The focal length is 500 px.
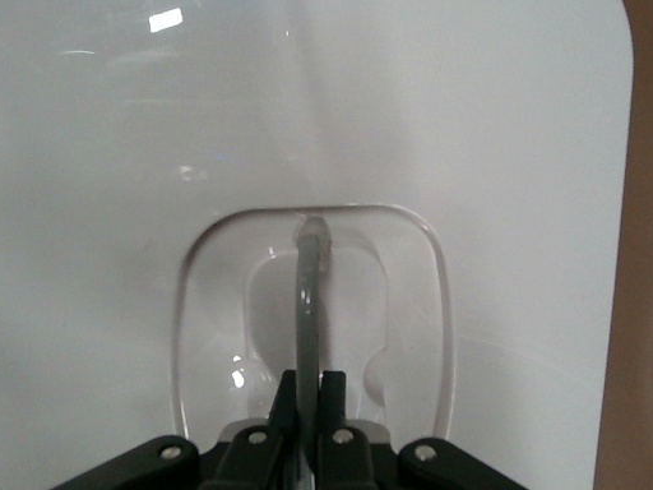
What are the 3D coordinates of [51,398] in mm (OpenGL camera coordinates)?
(-90, -50, -166)

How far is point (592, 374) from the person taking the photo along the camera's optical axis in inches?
7.16

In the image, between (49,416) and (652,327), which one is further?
(652,327)

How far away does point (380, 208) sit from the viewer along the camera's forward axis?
16.5 centimetres

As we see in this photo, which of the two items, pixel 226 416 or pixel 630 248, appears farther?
pixel 630 248

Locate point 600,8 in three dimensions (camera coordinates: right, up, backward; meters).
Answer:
(0.086, 0.074, -0.149)

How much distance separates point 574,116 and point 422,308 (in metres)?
0.08

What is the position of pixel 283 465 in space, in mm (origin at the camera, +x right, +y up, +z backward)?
(-10, -53, -120)

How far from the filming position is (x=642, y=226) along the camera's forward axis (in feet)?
1.62

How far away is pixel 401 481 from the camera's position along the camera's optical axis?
11.0 centimetres

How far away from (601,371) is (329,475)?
13.4cm

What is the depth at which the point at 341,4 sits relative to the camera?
14.4 centimetres

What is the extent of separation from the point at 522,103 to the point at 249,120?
0.290ft

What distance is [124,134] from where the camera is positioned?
0.15m

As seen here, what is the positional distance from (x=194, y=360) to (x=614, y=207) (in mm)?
156

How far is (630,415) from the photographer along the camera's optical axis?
1.807 feet

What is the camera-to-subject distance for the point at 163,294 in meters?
0.17

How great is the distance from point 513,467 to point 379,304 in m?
0.09

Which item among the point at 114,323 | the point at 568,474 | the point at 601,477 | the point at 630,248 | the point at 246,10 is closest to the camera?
the point at 246,10

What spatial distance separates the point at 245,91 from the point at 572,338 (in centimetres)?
14.2

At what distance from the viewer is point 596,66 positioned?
0.15 meters

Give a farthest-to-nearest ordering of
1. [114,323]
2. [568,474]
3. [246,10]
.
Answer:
[568,474] > [114,323] > [246,10]

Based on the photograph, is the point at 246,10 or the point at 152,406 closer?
the point at 246,10
